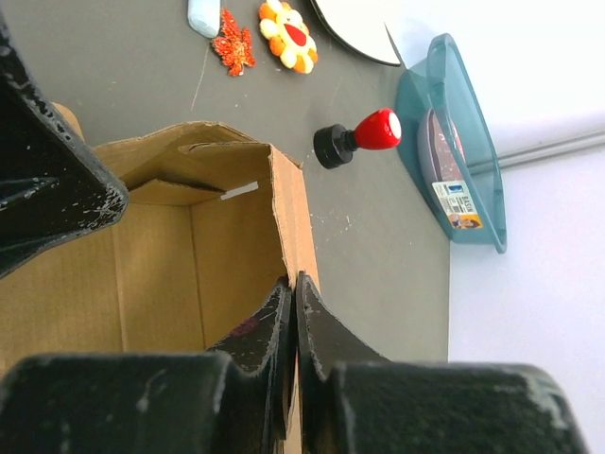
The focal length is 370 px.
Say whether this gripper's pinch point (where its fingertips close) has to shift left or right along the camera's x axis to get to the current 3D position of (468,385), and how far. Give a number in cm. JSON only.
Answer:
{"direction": "right", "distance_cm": 1.8}

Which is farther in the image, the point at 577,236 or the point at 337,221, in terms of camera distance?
the point at 577,236

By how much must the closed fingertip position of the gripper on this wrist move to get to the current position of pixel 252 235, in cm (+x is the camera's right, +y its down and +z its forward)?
(-2.2, -1.8, 4.4)

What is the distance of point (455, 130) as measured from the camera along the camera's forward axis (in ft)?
2.29

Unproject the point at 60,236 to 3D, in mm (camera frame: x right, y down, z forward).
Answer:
(-67, 2, 102)

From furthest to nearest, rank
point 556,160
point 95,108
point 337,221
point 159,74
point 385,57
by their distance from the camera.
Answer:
point 556,160, point 385,57, point 337,221, point 159,74, point 95,108

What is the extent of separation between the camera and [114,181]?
0.11m

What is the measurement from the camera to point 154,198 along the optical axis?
19.4cm

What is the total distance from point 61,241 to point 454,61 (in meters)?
0.67

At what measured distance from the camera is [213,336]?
212 millimetres

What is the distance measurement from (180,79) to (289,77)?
13.2 centimetres

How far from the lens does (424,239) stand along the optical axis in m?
0.58

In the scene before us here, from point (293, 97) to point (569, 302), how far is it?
1.746ft

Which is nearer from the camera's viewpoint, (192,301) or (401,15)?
(192,301)

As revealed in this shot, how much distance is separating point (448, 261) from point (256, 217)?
1.813 ft

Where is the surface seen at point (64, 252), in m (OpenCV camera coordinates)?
(-0.107, 0.010, 0.164)

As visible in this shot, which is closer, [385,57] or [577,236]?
[385,57]

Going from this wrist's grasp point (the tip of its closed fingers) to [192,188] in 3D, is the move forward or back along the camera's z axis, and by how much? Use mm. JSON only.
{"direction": "forward", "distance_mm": 43}

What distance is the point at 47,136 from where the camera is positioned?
74mm

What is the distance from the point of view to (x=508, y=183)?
76.0 centimetres

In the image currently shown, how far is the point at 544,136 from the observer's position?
2.388ft

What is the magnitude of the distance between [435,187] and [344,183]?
0.759ft

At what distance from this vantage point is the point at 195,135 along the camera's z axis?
143 millimetres

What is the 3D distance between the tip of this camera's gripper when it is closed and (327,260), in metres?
0.20

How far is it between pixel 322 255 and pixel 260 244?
0.515 ft

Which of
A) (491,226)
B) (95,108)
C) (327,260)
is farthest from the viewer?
(491,226)

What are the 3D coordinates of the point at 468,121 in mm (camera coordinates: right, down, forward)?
(319, -209, 707)
